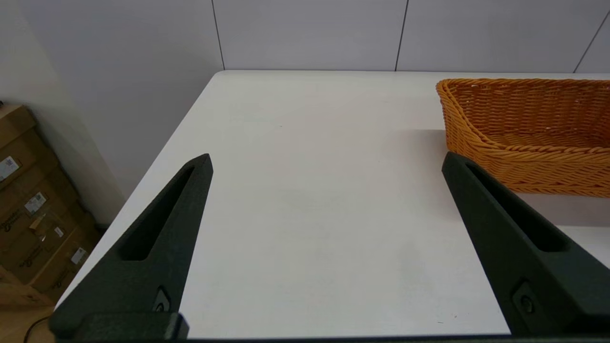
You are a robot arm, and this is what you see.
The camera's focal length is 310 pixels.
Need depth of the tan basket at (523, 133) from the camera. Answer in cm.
49.9cm
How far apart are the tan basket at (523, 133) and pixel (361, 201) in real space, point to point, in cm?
32.5cm
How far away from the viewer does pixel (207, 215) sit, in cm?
36.0cm
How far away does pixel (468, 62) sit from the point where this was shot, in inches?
26.6in
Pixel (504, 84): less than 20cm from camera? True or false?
false
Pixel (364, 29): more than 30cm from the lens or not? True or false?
true
